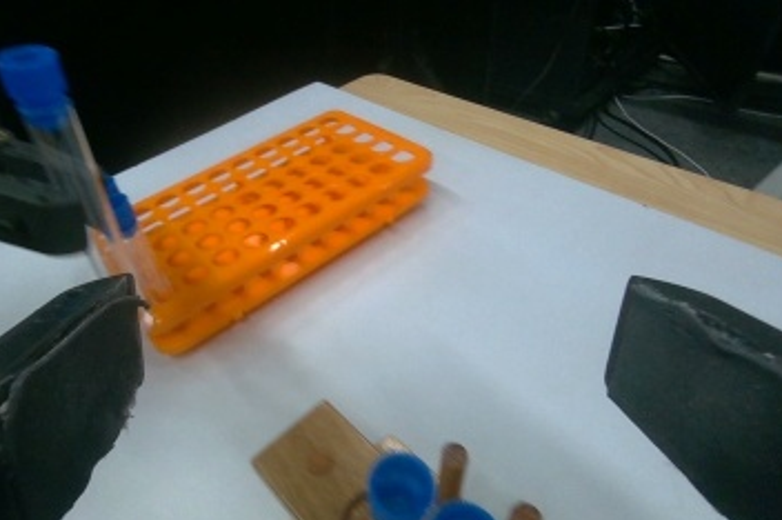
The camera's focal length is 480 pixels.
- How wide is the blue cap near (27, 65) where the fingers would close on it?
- 1.5 cm
